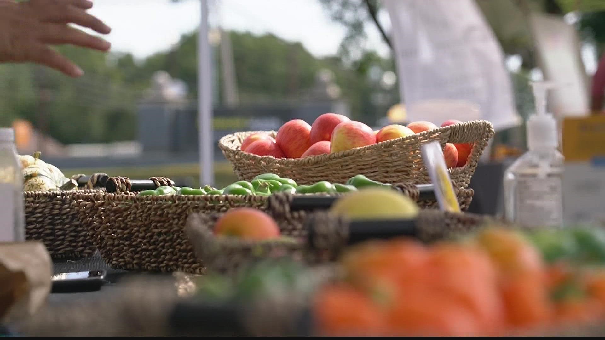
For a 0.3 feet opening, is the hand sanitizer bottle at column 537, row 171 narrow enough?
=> Yep.
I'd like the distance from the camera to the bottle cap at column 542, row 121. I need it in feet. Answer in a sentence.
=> The bottle cap at column 542, row 121 sits 4.5 feet from the camera.
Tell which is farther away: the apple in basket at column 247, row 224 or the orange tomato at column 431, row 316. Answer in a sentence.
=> Looking at the apple in basket at column 247, row 224 and the orange tomato at column 431, row 316, the one further back is the apple in basket.
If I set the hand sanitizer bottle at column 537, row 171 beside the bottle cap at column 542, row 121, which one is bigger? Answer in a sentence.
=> Measured along its longest side, the larger of the hand sanitizer bottle at column 537, row 171 and the bottle cap at column 542, row 121 is the hand sanitizer bottle.
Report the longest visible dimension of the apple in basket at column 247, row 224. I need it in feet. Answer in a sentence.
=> Along its longest axis, the apple in basket at column 247, row 224 measures 0.2 feet.
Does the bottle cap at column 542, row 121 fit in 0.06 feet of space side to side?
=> Nope.
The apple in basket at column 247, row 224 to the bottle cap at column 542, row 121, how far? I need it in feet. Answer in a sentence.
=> Measured in 3D, the distance from the apple in basket at column 247, row 224 to the bottle cap at column 542, row 121 is 1.4 feet.
